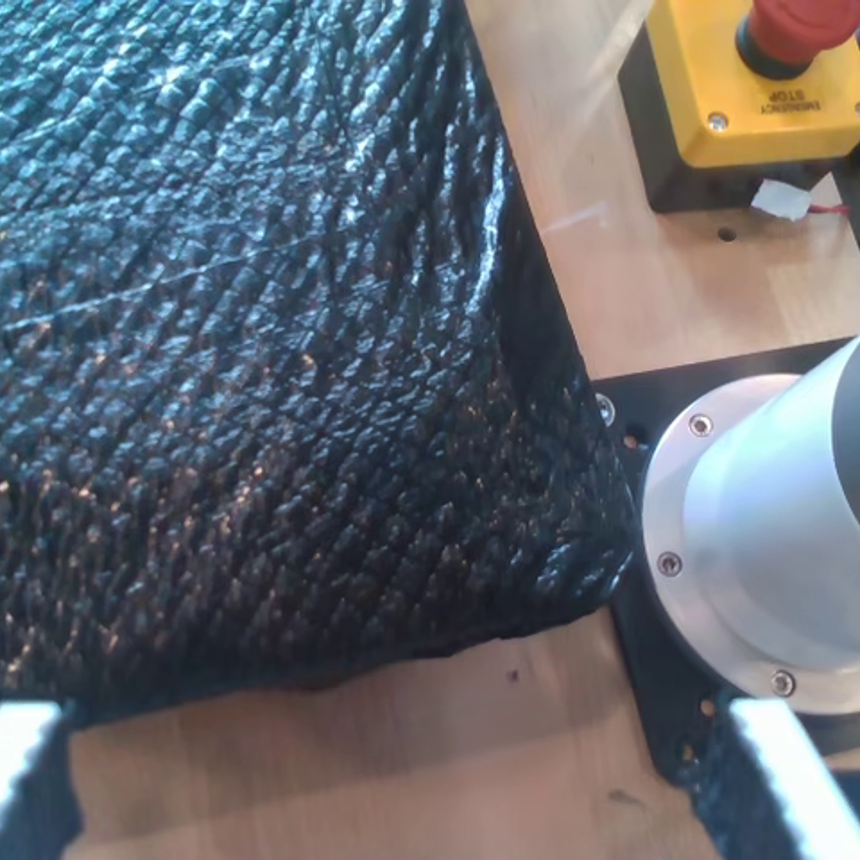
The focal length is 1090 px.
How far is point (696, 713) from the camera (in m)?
0.38
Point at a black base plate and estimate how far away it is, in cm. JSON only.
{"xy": [672, 681], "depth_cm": 38.1}
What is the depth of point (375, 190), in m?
0.33
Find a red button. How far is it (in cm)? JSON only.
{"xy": [792, 31], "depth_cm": 37.5}
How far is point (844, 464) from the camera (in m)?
0.28
